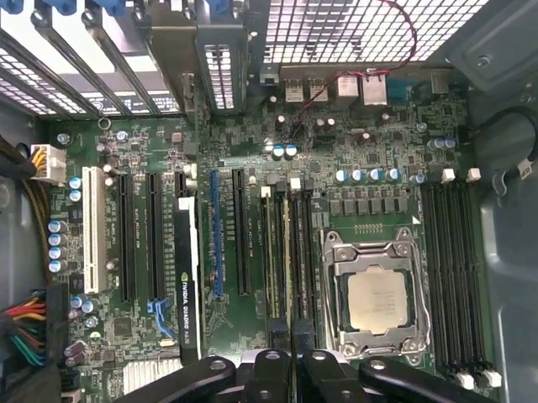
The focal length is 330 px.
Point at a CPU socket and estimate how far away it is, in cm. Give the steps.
Position in the image: (378, 316)
Endpoints: (326, 299), (424, 295)
Apparent size = √((424 − 326)² + (299 − 295)²) = 98 px
True size ≈ 7.3 cm
Depth = focal length × true size ÷ apparent size = 330 × 7.3 ÷ 98 = 24.6 cm
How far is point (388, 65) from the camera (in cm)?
22.5
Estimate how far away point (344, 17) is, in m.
0.171
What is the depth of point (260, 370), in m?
0.097
